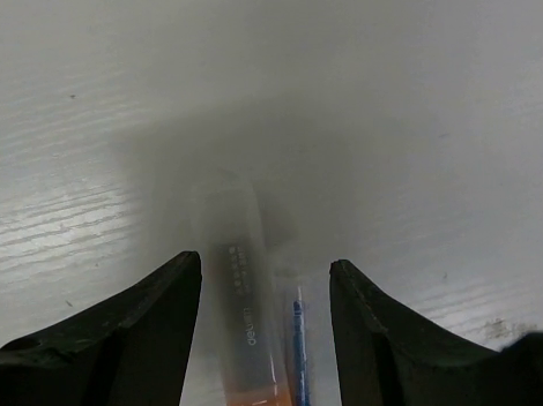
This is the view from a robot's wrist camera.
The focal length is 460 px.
[request] Left/right offset of the orange marker @ (238,290) with respect to the end effector?
[reply] left 0.9 cm
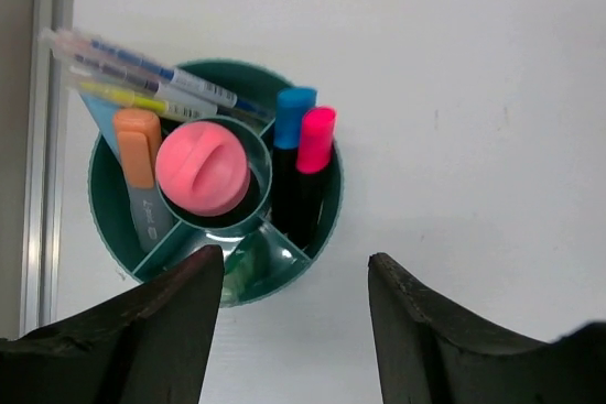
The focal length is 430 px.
[request] Left/right offset of the orange highlighter @ (138,127) with respect to the end effector?
A. left 8.1 cm
B. right 8.1 cm
[reply] A. left 8.1 cm
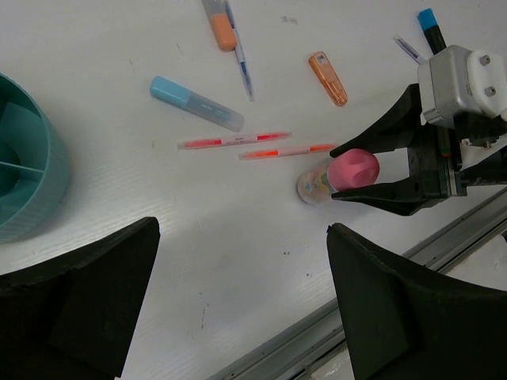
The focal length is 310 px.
[request] Left/right offset of the blue highlighter @ (164,89) with respect to the end effector?
A. left 10.1 cm
B. right 10.1 cm
[reply] A. left 10.1 cm
